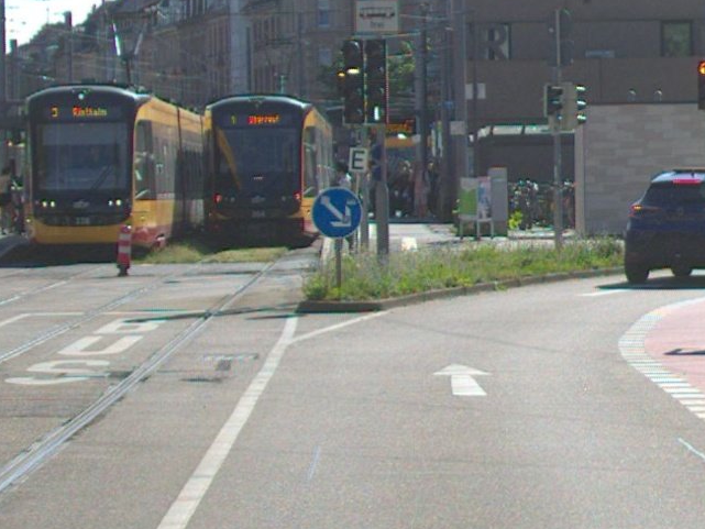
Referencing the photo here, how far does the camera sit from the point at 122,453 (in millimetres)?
22035

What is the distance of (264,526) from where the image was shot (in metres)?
17.3

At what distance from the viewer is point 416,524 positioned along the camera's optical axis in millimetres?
17271

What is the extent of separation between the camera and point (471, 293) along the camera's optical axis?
47061 millimetres

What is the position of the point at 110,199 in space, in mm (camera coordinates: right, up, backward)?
(-4697, 1264, -73724)

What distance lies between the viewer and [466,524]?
1725 centimetres

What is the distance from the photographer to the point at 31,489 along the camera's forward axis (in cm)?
1976

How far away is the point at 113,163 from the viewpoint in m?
76.1

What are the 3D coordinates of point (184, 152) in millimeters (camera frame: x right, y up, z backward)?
(-3346, 2215, -75336)

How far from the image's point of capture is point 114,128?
74534 mm

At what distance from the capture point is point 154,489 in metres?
19.3

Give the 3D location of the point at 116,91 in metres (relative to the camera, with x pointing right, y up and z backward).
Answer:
(-4.61, 3.35, -74.23)
